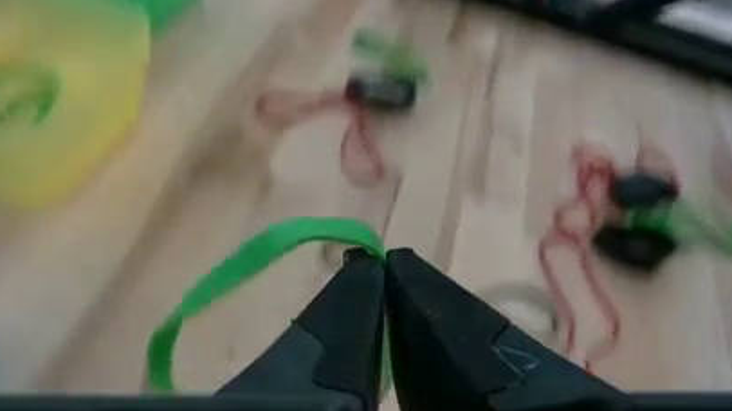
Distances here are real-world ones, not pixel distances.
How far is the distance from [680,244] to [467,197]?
0.144 meters

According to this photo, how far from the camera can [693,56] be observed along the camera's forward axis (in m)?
0.593

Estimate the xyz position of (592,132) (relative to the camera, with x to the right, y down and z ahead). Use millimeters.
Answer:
(187, -61, 493)

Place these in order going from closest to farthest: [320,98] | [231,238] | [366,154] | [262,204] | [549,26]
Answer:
1. [231,238]
2. [262,204]
3. [366,154]
4. [320,98]
5. [549,26]

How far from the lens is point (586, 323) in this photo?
360 millimetres

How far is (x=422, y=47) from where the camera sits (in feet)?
1.707

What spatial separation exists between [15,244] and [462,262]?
256 mm

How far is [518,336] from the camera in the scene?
7.4 cm

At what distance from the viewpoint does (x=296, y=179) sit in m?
0.382

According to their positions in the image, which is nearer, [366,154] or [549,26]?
[366,154]

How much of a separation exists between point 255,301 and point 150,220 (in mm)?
80

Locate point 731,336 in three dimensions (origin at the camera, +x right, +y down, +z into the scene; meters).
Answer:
(0.227, 0.081, 0.381)

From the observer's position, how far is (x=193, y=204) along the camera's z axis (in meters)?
0.349

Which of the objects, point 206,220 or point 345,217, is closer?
point 206,220

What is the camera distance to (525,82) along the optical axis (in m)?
0.521

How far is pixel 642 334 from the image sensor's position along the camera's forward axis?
0.365 m

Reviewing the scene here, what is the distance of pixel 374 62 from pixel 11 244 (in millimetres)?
305

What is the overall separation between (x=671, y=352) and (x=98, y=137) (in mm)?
366

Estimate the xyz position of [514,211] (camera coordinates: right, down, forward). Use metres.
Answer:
(0.101, 0.004, 0.409)

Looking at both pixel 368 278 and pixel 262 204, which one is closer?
pixel 368 278

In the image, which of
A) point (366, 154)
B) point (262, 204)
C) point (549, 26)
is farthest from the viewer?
point (549, 26)

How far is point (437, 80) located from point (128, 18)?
0.831 ft

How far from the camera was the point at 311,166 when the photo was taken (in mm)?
393
